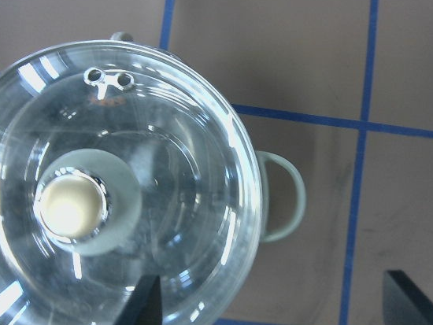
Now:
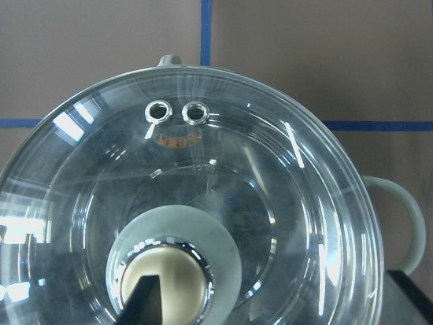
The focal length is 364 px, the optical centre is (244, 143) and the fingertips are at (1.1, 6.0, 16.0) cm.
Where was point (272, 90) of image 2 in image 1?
[189, 69]
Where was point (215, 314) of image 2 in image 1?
[113, 236]
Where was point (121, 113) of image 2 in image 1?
[72, 74]
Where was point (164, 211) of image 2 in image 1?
[87, 152]
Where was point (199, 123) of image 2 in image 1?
[126, 89]
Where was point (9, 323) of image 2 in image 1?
out of view
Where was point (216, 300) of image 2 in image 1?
[116, 226]
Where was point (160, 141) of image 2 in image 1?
[92, 99]
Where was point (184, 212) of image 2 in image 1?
[103, 156]
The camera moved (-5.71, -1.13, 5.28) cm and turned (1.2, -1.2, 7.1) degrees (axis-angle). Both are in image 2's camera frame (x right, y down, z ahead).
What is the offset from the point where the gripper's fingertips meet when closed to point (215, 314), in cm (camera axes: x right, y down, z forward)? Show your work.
Same point in image 1: (113, 236)
Lens distortion: small
Without the rotation = (113, 236) rotated by (-1.2, 1.2, -7.1) degrees = (134, 259)
Parallax in x = 134 - 215 = -81 px
Pixels from centre = 134 - 244 = -110 px
Depth = (focal length · move right - pixels from centre · move ahead) / parallax = (364 · (-5.71) - (-110) · 5.28) / (-81) = (-2078.44 - (-580.8)) / (-81) = -1497.64 / (-81) = 18.5 cm
Right of the camera = (x - centre x) · depth / focal length = (215 - 244) · 18.5 / 364 = -1.5 cm
Down from the camera = (y - centre y) · depth / focal length = (314 - 143) · 18.5 / 364 = 8.7 cm
From the fingertips = (right, down, depth) - fingertips = (-1.5, 8.7, 18.5) - (1.1, 6.0, 16.0) = (-2.6, 2.7, 2.5) cm
Between the fingers? no
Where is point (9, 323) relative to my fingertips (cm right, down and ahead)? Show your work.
Same point in image 1: out of view, so can't triangulate
Depth ≈ 21.2 cm
Right of the camera ≈ -13.9 cm
Down from the camera ≈ 10.6 cm
From the fingertips = (right, down, depth) - fingertips = (-13.9, 10.6, 21.2) - (1.1, 6.0, 16.0) = (-15.0, 4.6, 5.2) cm
Between the fingers? no
